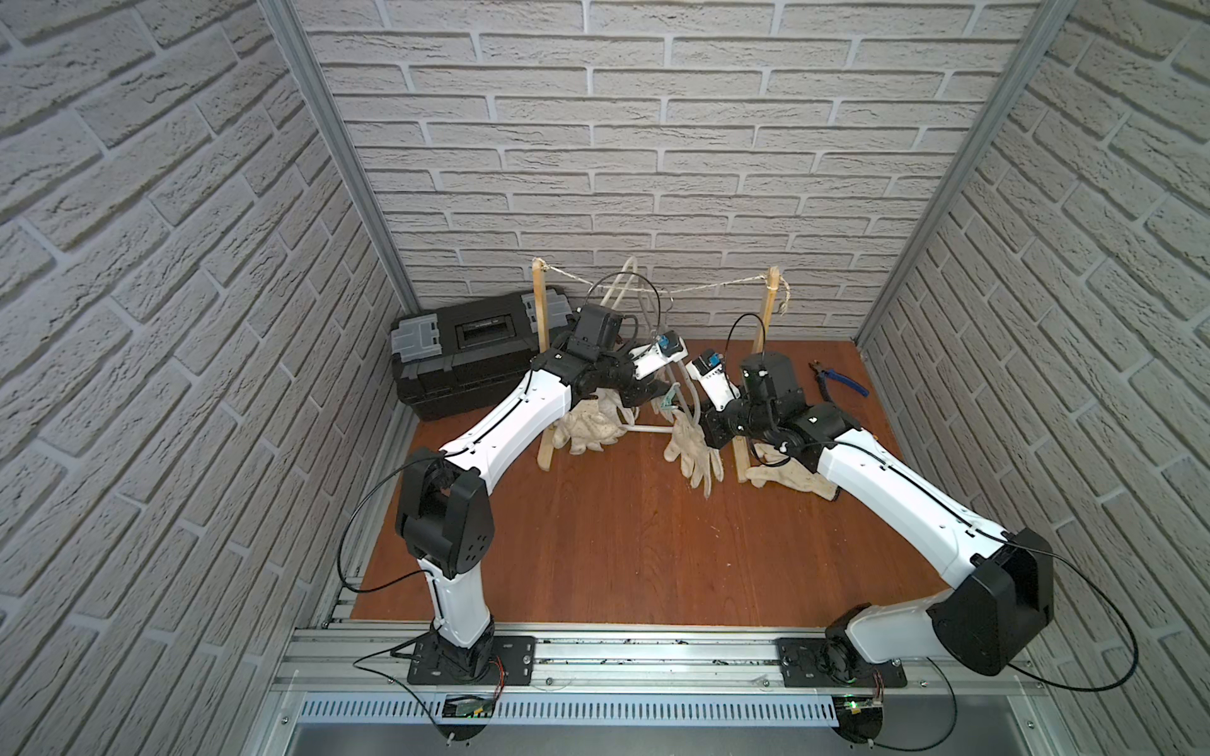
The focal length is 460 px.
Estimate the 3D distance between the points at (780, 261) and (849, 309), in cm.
26.5
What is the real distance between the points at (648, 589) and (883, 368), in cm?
83.2
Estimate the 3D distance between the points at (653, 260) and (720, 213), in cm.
18.6
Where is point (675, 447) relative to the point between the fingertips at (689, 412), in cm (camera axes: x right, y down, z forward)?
-1.1, 7.7, 11.6
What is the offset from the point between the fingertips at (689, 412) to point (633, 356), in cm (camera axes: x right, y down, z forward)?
-10.0, -9.7, -5.5
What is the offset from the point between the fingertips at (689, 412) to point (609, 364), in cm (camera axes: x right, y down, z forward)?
-13.8, -8.2, -9.2
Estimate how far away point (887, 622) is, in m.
0.574
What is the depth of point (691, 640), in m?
0.789
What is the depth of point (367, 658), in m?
0.634
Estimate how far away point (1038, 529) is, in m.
0.735
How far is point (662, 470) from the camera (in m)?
0.986
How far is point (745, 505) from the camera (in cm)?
93.3
